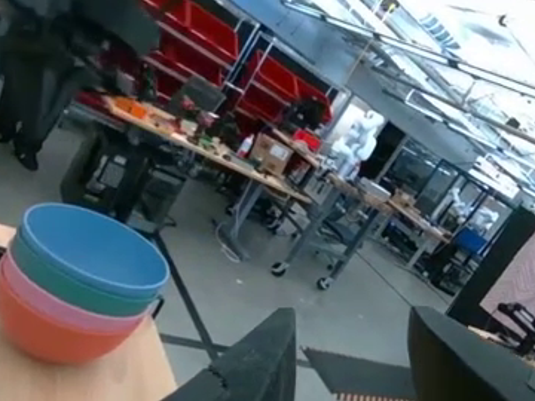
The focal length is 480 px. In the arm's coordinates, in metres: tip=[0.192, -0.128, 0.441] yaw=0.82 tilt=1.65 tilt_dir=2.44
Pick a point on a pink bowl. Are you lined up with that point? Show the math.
Pink bowl: at (39, 299)
Where the gripper would land if lowered straight down: below the image
Gap right in the image ≈ -0.153 m
Gap up in the image ≈ 0.312 m
Image right, in the arm's axes = (cos(yaw), sin(yaw)) = (cos(0.82), sin(0.82)) = (0.682, 0.731)
Image up, in the arm's axes = (-sin(yaw), cos(yaw)) = (-0.731, 0.682)
Move = gap right × image right + gap up × image up = -0.153 × (0.682, 0.731) + 0.312 × (-0.731, 0.682) = (-0.332, 0.101) m
New position = tip + move = (0.192, -0.128) + (-0.332, 0.101) = (-0.140, -0.027) m
Distance to move = √((-0.332)² + 0.101²) = 0.347 m
Lined up (within 0.02 m)? 0.347 ≥ 0.02, so no
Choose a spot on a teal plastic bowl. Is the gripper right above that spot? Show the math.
Teal plastic bowl: at (72, 291)
Where the gripper would land if lowered straight down: below the image
Gap right in the image ≈ -0.127 m
Gap up in the image ≈ 0.304 m
Image right, in the arm's axes = (cos(yaw), sin(yaw)) = (cos(0.82), sin(0.82)) = (0.682, 0.731)
Image up, in the arm's axes = (-sin(yaw), cos(yaw)) = (-0.731, 0.682)
Move = gap right × image right + gap up × image up = -0.127 × (0.682, 0.731) + 0.304 × (-0.731, 0.682) = (-0.309, 0.114) m
New position = tip + move = (0.192, -0.128) + (-0.309, 0.114) = (-0.117, -0.014) m
Distance to move = √((-0.309)² + 0.114²) = 0.329 m
Lined up (within 0.02 m)? 0.329 ≥ 0.02, so no
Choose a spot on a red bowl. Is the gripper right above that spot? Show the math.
Red bowl: at (58, 343)
Where the gripper would land if lowered straight down: below the image
Gap right in the image ≈ -0.119 m
Gap up in the image ≈ 0.315 m
Image right, in the arm's axes = (cos(yaw), sin(yaw)) = (cos(0.82), sin(0.82)) = (0.682, 0.731)
Image up, in the arm's axes = (-sin(yaw), cos(yaw)) = (-0.731, 0.682)
Move = gap right × image right + gap up × image up = -0.119 × (0.682, 0.731) + 0.315 × (-0.731, 0.682) = (-0.311, 0.128) m
New position = tip + move = (0.192, -0.128) + (-0.311, 0.128) = (-0.119, 0.000) m
Distance to move = √((-0.311)² + 0.128²) = 0.336 m
Lined up (within 0.02 m)? 0.336 ≥ 0.02, so no
